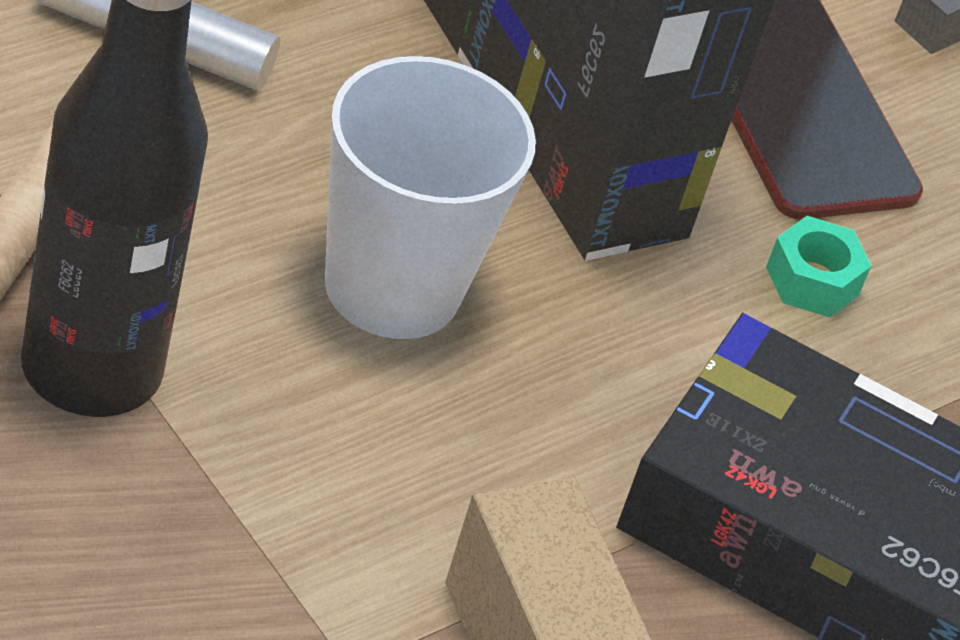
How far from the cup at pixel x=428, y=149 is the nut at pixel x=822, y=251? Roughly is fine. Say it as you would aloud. Twenty centimetres
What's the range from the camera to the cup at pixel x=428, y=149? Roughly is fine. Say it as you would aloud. One hundred thirty-seven centimetres
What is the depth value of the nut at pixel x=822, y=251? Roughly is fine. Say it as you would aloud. One hundred forty-four centimetres
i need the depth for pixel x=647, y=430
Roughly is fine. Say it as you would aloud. One hundred thirty-six centimetres
